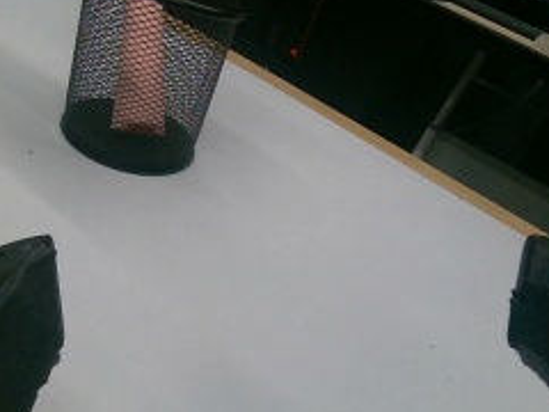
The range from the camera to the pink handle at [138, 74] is 25.2 cm.
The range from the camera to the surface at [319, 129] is 45.0 cm.
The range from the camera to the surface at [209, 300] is 22.1 cm.
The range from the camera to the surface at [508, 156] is 169.7 cm.
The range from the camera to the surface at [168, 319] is 20.2 cm.
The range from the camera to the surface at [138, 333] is 19.1 cm.
